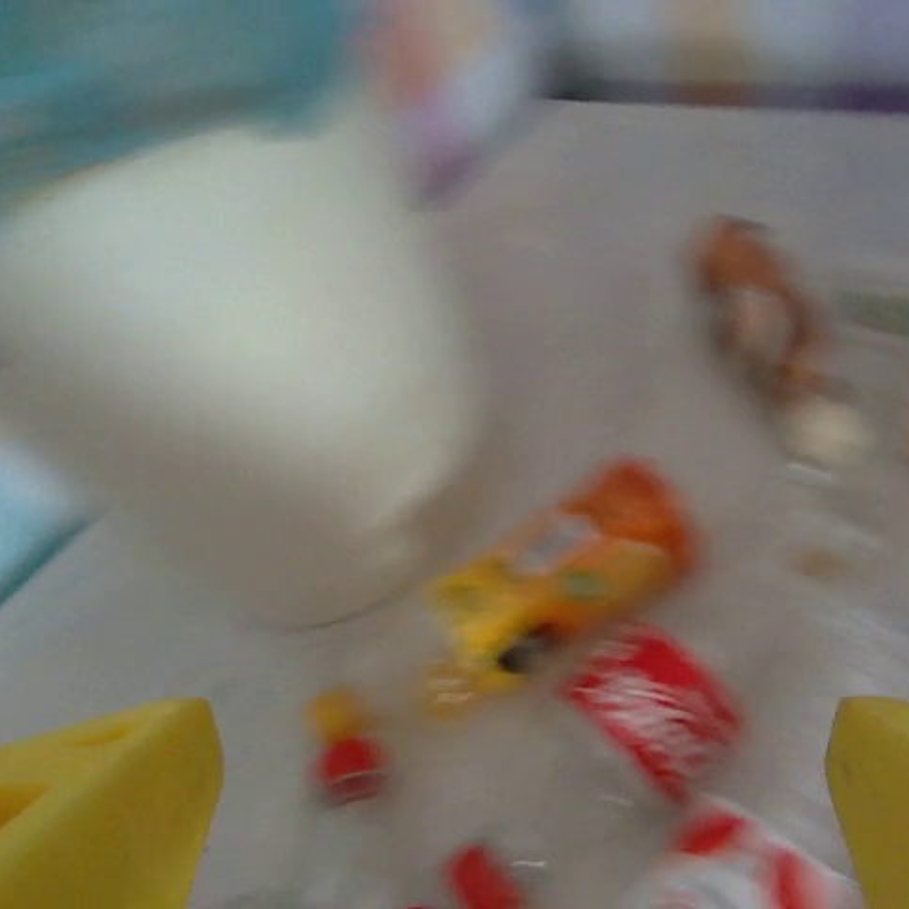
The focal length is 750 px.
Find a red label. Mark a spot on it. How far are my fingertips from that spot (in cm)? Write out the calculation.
Where the fingertips would meet: pixel (524, 738), depth ≈ 9.3 cm
Red label: pixel (644, 690), depth ≈ 28.7 cm
Forward = object depth - fingertip depth = 28.7 - 9.3 = 19.4 cm
Right of the fingertips ≈ 4.8 cm
Down from the fingertips ≈ 5.5 cm
Distance = √(forward² + right² + down²) = √(19.4² + 4.8² + 5.5²) = 20.7 cm
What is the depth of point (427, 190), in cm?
75.5
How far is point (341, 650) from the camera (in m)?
0.415
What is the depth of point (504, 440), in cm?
48.5
